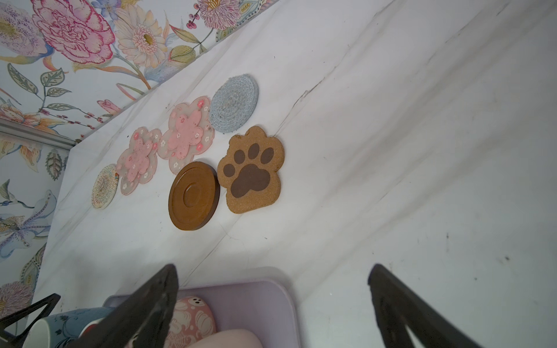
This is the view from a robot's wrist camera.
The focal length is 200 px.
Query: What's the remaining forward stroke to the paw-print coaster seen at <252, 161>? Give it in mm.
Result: About 204 mm, forward only.
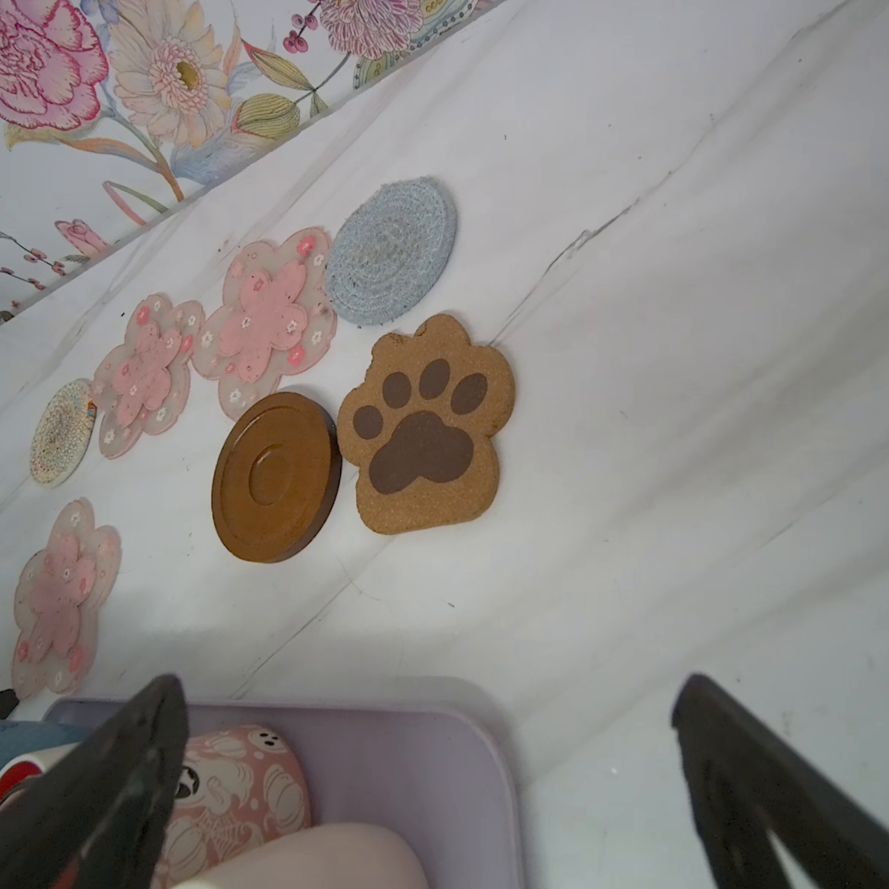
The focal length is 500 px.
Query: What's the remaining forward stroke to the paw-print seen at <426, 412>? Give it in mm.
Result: About 202 mm, forward only.
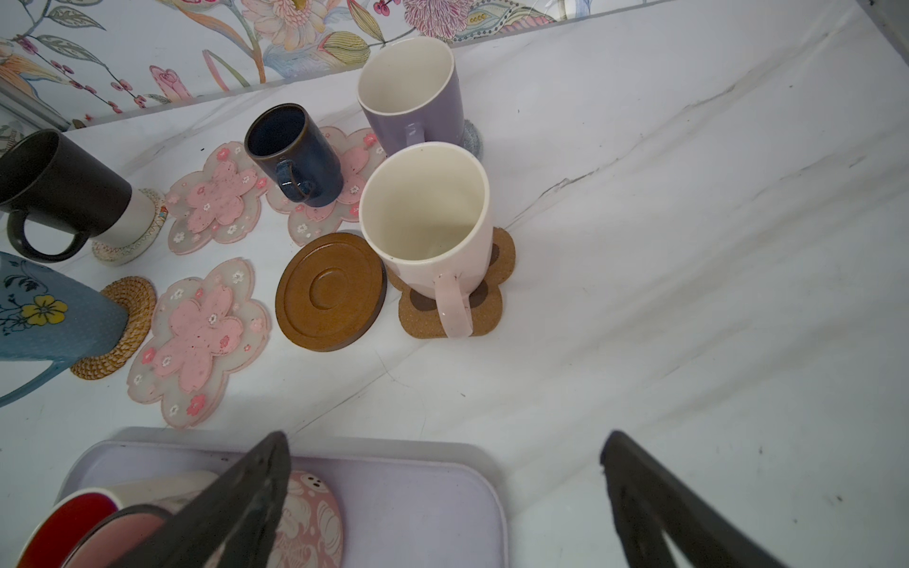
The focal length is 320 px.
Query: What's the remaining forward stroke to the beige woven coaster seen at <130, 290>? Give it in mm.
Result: About 254 mm, forward only.
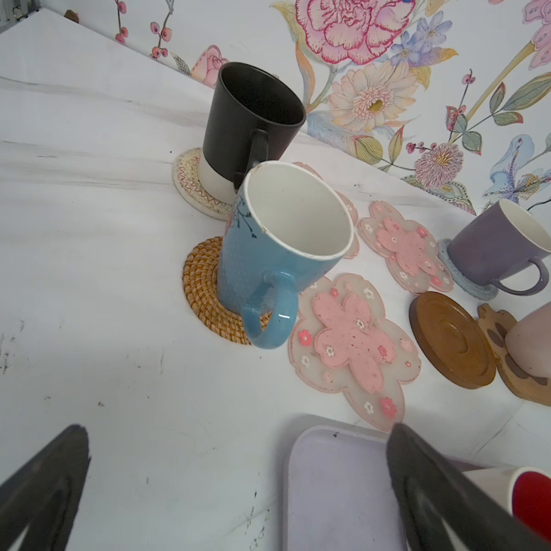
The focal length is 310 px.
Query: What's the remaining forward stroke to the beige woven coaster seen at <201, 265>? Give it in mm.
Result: About 194 mm, forward only.
